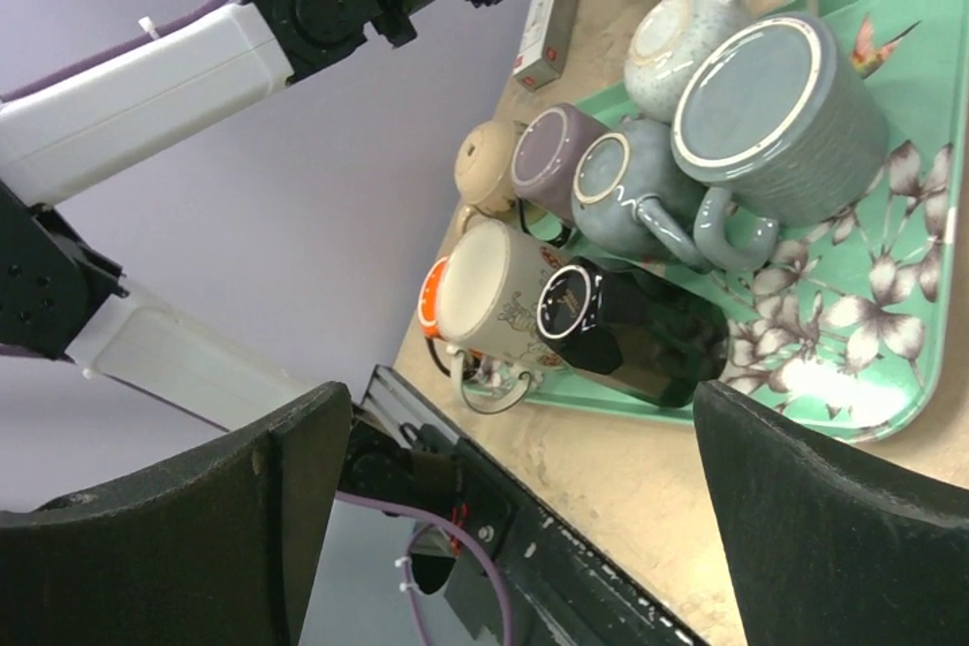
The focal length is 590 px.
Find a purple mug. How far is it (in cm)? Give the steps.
Pixel: (552, 148)
Edges: (537, 206), (573, 106)
Size in pixels = √((573 − 537)² + (206 − 106)²) = 106 px
Actual size ≈ 8.3 cm
Distance = focal length × actual size / size in pixels = 590 × 8.3 / 106 = 46.2 cm
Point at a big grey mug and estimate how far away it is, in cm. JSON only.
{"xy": [781, 115], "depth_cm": 30.2}
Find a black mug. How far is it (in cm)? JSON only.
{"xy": [592, 316], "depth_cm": 33.1}
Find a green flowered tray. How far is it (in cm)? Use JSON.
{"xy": [936, 269], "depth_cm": 30.1}
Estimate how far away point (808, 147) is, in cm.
30.2
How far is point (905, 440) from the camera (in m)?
0.293
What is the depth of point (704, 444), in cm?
14.1
